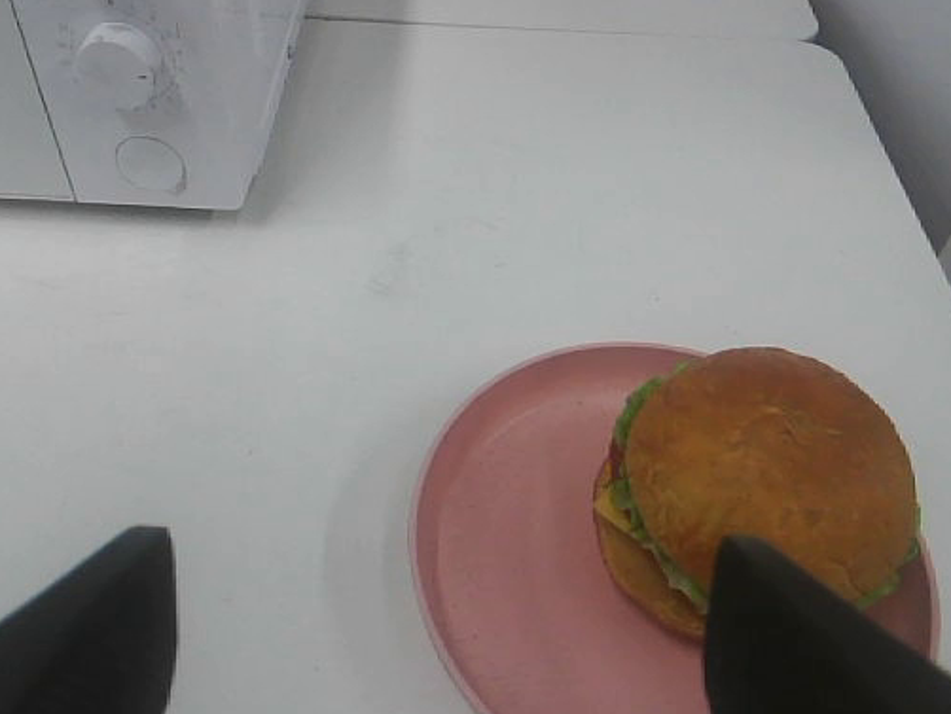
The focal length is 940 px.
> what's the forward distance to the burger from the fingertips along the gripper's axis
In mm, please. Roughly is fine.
Roughly 176 mm.
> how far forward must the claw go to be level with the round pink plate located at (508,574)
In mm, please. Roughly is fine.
Roughly 228 mm.
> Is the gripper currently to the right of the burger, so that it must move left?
No.
